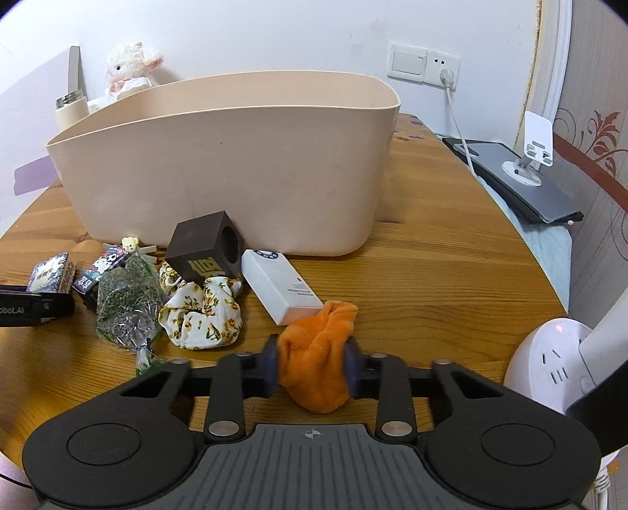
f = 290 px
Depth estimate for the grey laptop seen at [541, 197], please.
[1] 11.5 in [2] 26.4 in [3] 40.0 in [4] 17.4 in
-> [4]
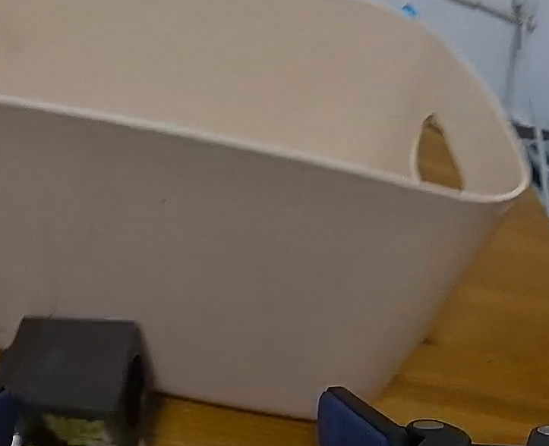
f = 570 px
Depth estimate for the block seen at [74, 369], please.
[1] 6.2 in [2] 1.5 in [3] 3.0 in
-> [1]
